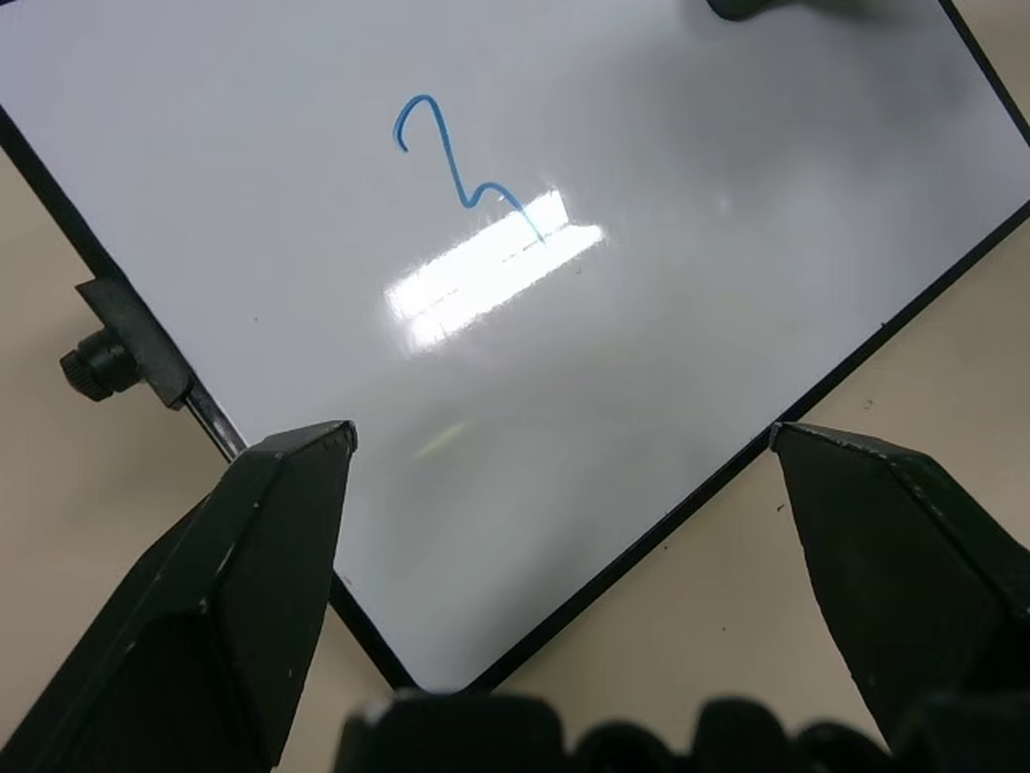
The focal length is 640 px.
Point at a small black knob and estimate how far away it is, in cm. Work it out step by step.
Position in the image: (102, 369)
Edge pixels: (71, 386), (126, 349)
Apparent size = √((126 - 71)² + (386 - 349)²) = 66 px
Real size ≈ 1.3 cm
Distance from the camera = focal length × real size / apparent size = 640 × 1.3 / 66 = 12.6 cm
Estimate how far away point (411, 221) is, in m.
0.164
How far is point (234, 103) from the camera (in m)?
0.154
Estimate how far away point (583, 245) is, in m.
0.176
